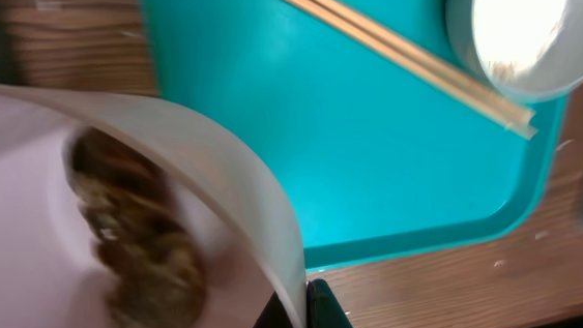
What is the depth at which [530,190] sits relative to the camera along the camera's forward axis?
0.29m

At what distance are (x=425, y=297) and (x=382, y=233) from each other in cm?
10.4

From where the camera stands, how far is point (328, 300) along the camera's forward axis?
76mm

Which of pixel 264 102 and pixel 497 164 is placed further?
pixel 497 164

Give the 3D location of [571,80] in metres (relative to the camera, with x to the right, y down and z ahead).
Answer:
(0.193, -0.058, 0.224)

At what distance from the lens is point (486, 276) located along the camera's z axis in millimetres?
342

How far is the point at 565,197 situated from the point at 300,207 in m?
0.27

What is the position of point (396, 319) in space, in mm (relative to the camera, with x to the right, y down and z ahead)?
(109, 163, 342)

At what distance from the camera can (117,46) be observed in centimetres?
21.4

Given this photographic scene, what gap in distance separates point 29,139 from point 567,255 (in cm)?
47.2

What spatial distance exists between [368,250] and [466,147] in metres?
0.12

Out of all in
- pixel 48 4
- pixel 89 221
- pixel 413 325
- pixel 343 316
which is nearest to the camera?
pixel 343 316

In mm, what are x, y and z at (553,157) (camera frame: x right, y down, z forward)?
(244, -6, 301)

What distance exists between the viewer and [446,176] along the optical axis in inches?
11.22

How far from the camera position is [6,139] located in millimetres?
123

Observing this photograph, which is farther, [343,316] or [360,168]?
[360,168]

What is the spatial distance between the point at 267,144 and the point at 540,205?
0.912 ft

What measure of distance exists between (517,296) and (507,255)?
0.07 metres

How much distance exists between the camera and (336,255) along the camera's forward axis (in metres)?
0.28

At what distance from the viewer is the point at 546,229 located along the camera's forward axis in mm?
332

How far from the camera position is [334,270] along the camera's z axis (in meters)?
0.31

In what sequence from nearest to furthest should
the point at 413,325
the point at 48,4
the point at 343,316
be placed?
the point at 343,316, the point at 48,4, the point at 413,325

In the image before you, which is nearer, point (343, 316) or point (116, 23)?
point (343, 316)
